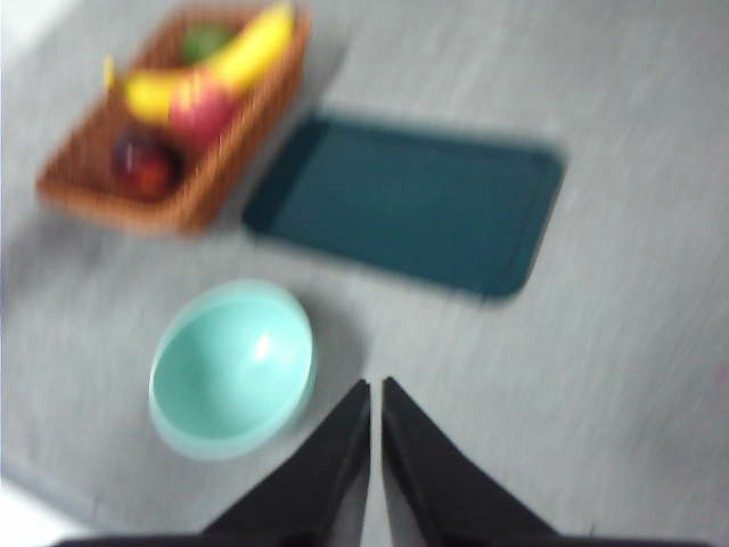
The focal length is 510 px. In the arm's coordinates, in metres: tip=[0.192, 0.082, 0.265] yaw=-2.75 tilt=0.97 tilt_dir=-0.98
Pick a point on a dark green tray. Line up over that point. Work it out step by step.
Dark green tray: at (436, 207)
Going straight down, the gripper lands at: (481, 526)
Gap right in the image ≈ -0.009 m
Gap up in the image ≈ 0.248 m
Image right, in the arm's axes = (cos(yaw), sin(yaw)) = (cos(-2.75), sin(-2.75)) = (-0.924, -0.382)
Image up, in the arm's axes = (-sin(yaw), cos(yaw)) = (0.382, -0.924)
Move = gap right * image right + gap up * image up = -0.009 * (-0.924, -0.382) + 0.248 * (0.382, -0.924) = (0.103, -0.226) m
Goal = tip + move = (0.192, 0.082) + (0.103, -0.226) = (0.295, -0.144) m
Length of the move = sqrt(0.103^2 + (-0.226)^2) = 0.248 m
Already lined up (within 0.02 m)? 0.248 >= 0.02, so no
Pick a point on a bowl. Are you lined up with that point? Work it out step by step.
Bowl: at (231, 378)
Going straight down, the gripper lands at: (481, 526)
Gap right in the image ≈ -0.181 m
Gap up in the image ≈ 0.108 m
Image right, in the arm's axes = (cos(yaw), sin(yaw)) = (cos(-2.75), sin(-2.75)) = (-0.924, -0.382)
Image up, in the arm's axes = (-sin(yaw), cos(yaw)) = (0.382, -0.924)
Move = gap right * image right + gap up * image up = -0.181 * (-0.924, -0.382) + 0.108 * (0.382, -0.924) = (0.209, -0.031) m
Goal = tip + move = (0.192, 0.082) + (0.209, -0.031) = (0.401, 0.051) m
Length of the move = sqrt(0.209^2 + (-0.031)^2) = 0.211 m
Lined up (within 0.02 m)? 0.211 >= 0.02, so no
